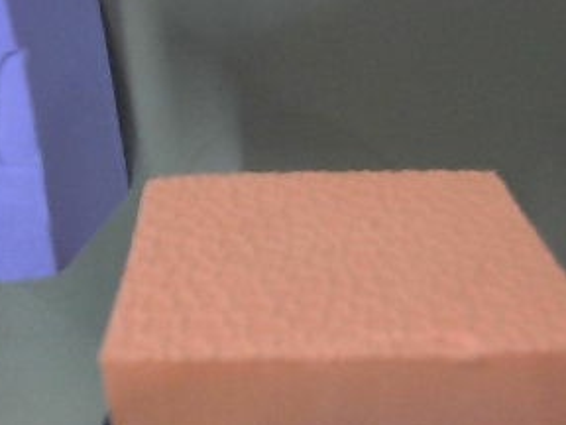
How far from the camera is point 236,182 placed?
0.148m

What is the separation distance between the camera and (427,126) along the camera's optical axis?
0.746 feet

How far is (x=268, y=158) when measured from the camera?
233 mm

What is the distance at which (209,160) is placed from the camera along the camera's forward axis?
235mm

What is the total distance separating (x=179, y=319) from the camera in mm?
113

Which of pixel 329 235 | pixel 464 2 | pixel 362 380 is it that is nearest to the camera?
pixel 362 380

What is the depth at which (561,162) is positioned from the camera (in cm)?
22.7

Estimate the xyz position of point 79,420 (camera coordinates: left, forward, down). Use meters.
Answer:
(0.057, 0.259, 0.058)

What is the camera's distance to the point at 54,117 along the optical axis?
0.188m

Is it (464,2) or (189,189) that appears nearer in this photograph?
(189,189)

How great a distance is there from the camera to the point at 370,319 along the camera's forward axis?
0.114m

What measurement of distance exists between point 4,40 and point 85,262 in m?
0.087

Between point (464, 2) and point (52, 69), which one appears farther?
point (464, 2)

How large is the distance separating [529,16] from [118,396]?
0.150m

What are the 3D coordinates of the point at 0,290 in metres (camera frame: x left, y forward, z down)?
(0.077, 0.250, 0.021)

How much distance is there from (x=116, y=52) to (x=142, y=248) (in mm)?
112

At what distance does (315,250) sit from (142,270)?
0.024m

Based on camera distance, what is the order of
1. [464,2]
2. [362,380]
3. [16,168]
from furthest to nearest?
[464,2] → [16,168] → [362,380]

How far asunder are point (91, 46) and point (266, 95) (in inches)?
1.75

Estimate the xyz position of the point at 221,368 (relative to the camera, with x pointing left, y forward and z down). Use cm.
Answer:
(0.7, 10.8, 1.8)

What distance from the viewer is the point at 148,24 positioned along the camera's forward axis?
0.740 feet

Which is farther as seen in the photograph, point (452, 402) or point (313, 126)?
point (313, 126)
